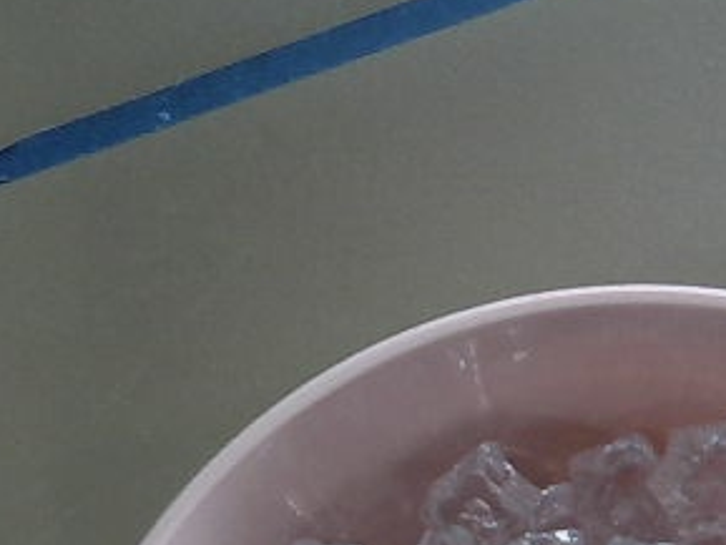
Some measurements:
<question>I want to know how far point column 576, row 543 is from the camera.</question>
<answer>Around 243mm.</answer>
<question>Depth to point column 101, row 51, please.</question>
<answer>Looks like 324mm.</answer>
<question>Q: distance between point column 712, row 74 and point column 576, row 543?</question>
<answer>Close to 126mm.</answer>
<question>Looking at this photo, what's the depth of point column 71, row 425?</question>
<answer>307mm or so.</answer>
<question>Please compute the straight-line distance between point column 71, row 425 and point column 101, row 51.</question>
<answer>Best guess: 101mm.</answer>
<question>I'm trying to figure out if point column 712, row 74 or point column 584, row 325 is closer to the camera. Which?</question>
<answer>Point column 584, row 325 is the nearer one.</answer>
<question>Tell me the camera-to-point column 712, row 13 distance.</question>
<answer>Roughly 296mm.</answer>
